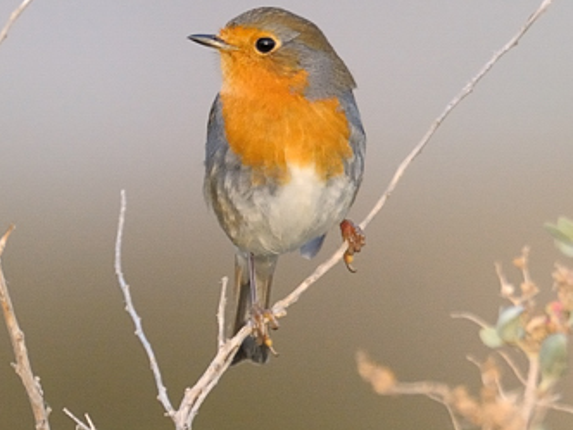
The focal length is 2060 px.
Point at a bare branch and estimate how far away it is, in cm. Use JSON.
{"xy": [135, 313], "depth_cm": 67.3}
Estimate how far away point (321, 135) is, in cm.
86.8
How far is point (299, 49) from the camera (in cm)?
87.5
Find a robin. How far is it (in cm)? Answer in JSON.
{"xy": [280, 152], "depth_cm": 86.8}
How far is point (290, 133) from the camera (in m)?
0.866
